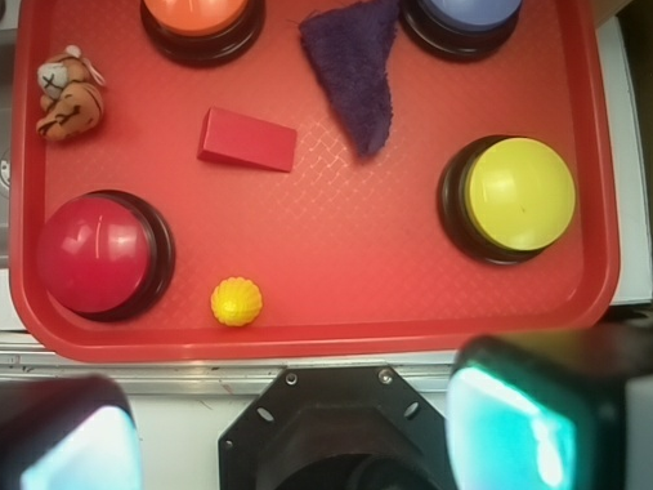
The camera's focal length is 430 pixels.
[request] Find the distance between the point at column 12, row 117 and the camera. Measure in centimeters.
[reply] ~26.7 centimeters
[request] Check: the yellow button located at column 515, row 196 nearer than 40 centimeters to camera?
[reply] yep
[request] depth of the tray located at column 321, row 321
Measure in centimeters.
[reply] ~28.3 centimeters
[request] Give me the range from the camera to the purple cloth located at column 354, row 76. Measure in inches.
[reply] ~10.6 inches
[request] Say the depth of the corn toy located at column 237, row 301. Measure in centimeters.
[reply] ~25.7 centimeters
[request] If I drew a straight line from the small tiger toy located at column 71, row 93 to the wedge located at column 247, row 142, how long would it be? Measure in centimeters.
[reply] ~12.0 centimeters
